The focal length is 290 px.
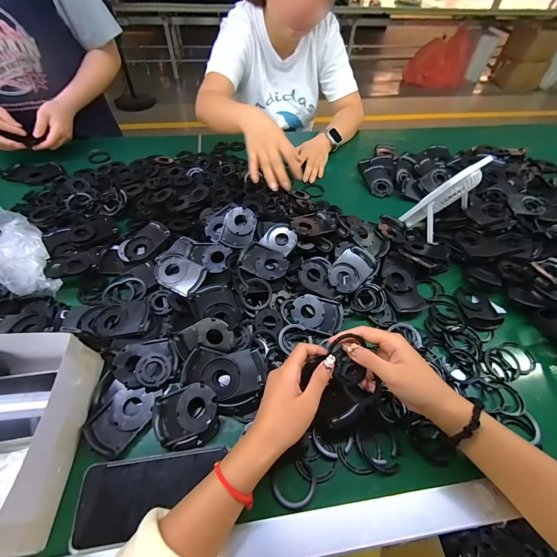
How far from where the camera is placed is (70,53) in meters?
0.72

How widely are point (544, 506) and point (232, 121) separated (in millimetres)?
706

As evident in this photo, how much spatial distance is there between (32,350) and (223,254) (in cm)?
30.0

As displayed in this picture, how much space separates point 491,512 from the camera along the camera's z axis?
0.33m

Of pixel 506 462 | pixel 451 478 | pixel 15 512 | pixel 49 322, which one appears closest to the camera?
pixel 15 512

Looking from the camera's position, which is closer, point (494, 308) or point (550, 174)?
point (494, 308)

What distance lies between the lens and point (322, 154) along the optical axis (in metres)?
0.74

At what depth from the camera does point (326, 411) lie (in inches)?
15.17

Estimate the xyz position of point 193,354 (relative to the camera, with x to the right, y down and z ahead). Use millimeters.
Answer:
(-115, 102, 395)

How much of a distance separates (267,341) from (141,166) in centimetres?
55.5

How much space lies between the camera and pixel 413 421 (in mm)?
376

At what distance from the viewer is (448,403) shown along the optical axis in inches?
12.43

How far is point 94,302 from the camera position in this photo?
0.46m

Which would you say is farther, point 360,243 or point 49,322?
point 360,243

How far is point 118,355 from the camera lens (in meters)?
0.39

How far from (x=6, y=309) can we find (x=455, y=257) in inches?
30.64

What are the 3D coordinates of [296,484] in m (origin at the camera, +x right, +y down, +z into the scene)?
(0.021, 0.240, 0.342)

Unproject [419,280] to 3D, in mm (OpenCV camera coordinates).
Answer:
(252, 4, 525)

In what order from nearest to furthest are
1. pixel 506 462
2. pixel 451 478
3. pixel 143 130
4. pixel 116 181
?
pixel 506 462
pixel 451 478
pixel 116 181
pixel 143 130

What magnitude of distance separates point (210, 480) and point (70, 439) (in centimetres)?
17.4

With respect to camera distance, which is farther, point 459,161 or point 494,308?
point 459,161

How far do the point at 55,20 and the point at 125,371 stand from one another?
819 millimetres

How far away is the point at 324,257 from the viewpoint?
1.721 ft
